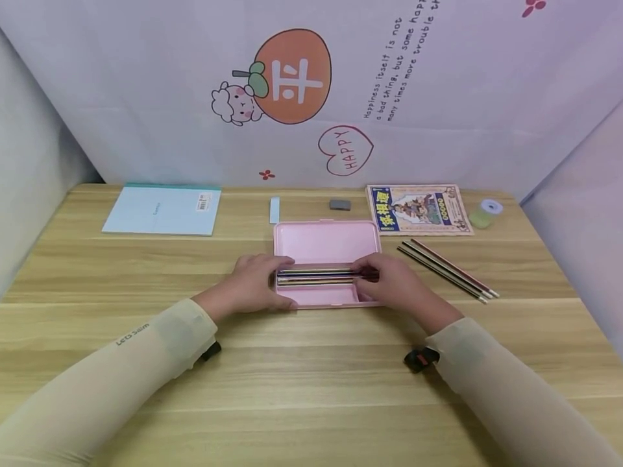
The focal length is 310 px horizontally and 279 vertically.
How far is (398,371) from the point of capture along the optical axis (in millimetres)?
473

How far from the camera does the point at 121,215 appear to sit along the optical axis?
601 mm

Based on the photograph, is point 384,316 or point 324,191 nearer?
point 384,316

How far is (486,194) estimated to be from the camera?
2.388ft

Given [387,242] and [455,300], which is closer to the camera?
[455,300]

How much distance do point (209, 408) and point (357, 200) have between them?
51.6cm

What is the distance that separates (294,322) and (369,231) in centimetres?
23.2

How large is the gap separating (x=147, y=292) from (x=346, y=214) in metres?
0.406

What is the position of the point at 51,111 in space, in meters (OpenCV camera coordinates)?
(-0.451, -0.235, 0.515)

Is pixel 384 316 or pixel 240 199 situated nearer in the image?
pixel 384 316

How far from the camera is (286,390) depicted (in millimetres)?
445

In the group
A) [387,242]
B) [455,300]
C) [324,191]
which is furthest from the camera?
[324,191]

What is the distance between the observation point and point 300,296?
20.43 inches

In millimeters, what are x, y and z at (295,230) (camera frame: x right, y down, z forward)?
(-30, -6, 563)

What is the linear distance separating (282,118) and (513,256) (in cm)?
54.7

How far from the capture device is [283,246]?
1.827 feet

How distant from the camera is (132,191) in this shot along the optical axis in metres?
0.645

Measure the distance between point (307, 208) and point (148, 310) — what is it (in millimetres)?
369

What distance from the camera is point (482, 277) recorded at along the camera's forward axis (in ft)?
1.955

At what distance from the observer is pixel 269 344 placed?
0.479 metres

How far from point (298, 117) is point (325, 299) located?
35.8cm

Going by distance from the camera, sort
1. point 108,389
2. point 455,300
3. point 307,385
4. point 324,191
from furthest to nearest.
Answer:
point 324,191 > point 455,300 > point 307,385 > point 108,389

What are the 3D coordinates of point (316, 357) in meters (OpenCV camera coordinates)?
(0.008, 0.212, 0.475)
